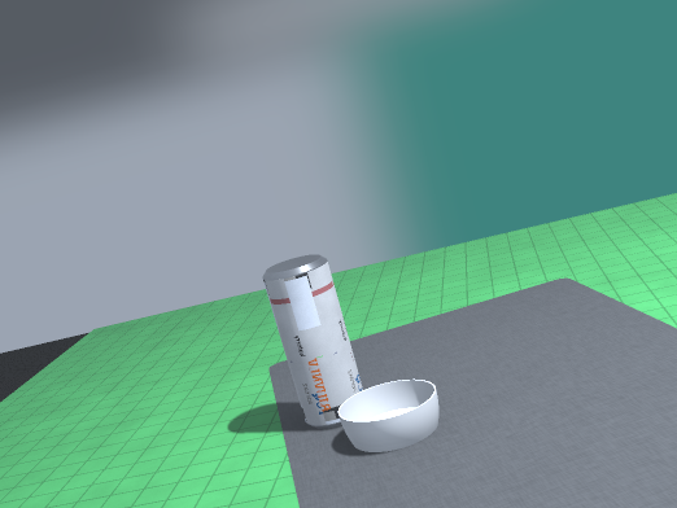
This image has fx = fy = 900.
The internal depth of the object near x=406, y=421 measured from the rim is 2.2 centimetres.
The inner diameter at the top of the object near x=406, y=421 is 7.3 centimetres.
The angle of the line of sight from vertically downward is 80°.
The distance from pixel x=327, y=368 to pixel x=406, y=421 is 9.4 centimetres.
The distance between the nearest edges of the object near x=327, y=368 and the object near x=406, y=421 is 1.4 centimetres.
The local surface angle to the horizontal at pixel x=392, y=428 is 85°.
